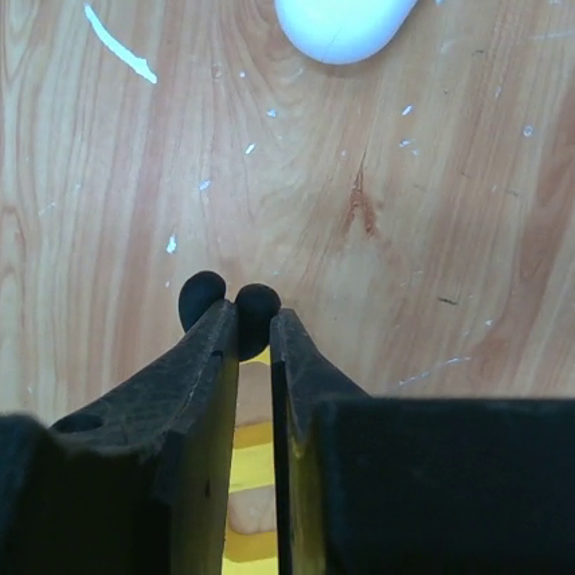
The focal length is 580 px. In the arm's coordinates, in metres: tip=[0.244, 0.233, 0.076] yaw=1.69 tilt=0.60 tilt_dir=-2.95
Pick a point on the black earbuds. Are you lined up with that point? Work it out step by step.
Black earbuds: pixel (204, 297)
Spot straight below the gripper: (270, 250)
Gap right in the image ≈ -0.014 m
Gap up in the image ≈ 0.003 m
Image right, in the arm's axes = (cos(yaw), sin(yaw)) = (cos(1.69), sin(1.69)) = (-0.119, 0.993)
Image up, in the arm's axes = (-sin(yaw), cos(yaw)) = (-0.993, -0.119)
Move = gap right × image right + gap up × image up = -0.014 × (-0.119, 0.993) + 0.003 × (-0.993, -0.119) = (-0.001, -0.014) m
Target = tip + move = (0.244, 0.233) + (-0.001, -0.014) = (0.243, 0.219) m
Length of the move = √((-0.001)² + (-0.014)²) = 0.014 m
Lined up (within 0.02 m)? 0.014 < 0.02, so yes
